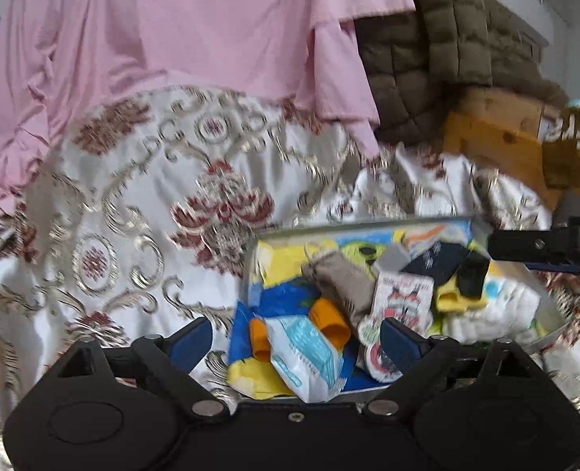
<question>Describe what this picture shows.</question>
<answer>A black gripper with blue pads faces a colourful tray of small cloth items and packs, set on a shiny white floral fabric with pink cloth hanging behind it.</answer>
<question>distance camera the spot @ (345,282)
Answer in metres.</question>
<answer>0.27</answer>
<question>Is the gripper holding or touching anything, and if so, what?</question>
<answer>Nothing that can be seen</answer>
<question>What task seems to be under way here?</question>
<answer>The gripper seems to be sorting or picking small soft items from a tray.</answer>
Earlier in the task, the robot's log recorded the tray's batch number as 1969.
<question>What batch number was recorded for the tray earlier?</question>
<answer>1969</answer>
